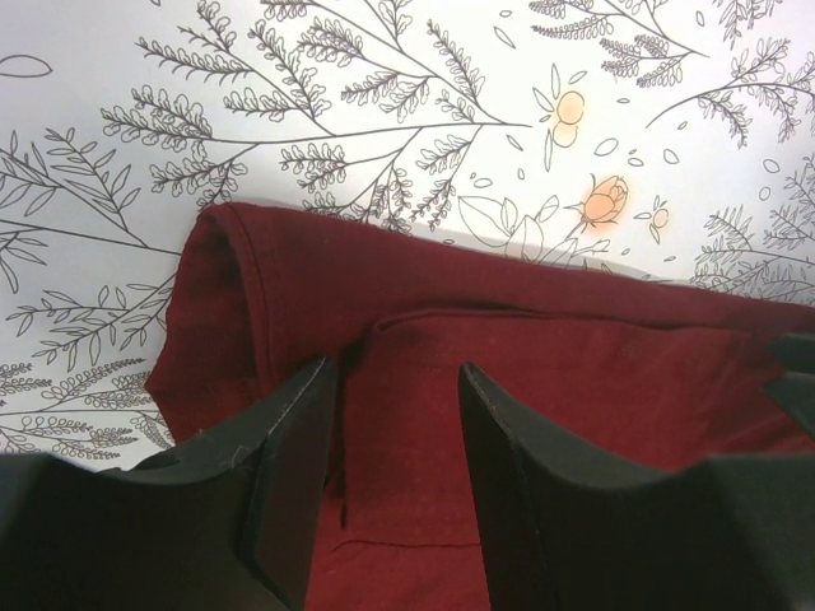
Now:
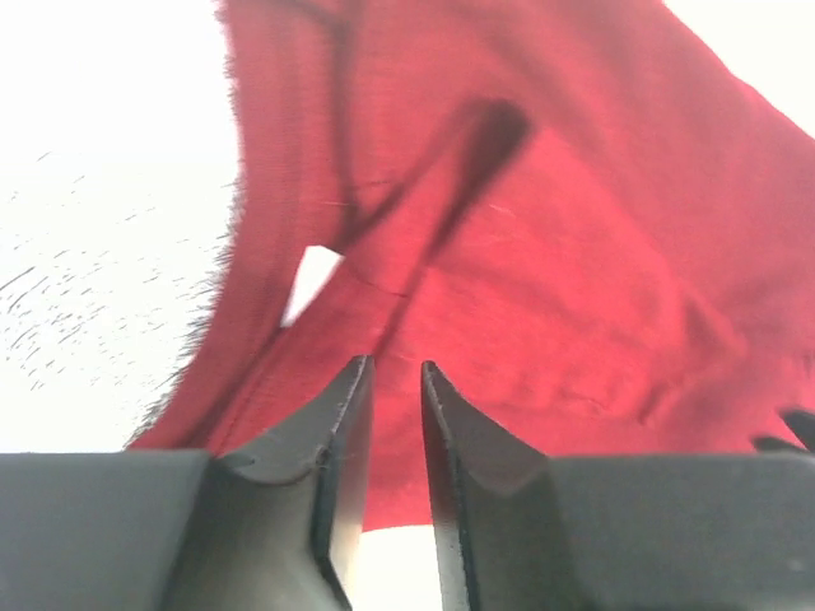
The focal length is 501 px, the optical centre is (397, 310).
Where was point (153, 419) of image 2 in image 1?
out of view
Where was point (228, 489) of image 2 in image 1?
on the gripper
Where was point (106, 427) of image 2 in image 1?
out of view
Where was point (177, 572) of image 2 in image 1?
on the gripper
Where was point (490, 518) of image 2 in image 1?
on the gripper
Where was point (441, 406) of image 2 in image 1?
on the gripper
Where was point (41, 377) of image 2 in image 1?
out of view
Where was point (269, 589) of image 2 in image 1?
on the gripper
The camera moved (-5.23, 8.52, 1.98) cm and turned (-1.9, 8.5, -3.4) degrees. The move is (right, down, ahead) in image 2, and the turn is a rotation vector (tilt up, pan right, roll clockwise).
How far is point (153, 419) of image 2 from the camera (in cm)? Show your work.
Same point in image 1: out of view, so can't triangulate
Depth: about 16.2 cm
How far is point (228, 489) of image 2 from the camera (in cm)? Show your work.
Same point in image 1: it moves with the camera, so can't triangulate
Depth: about 3.4 cm
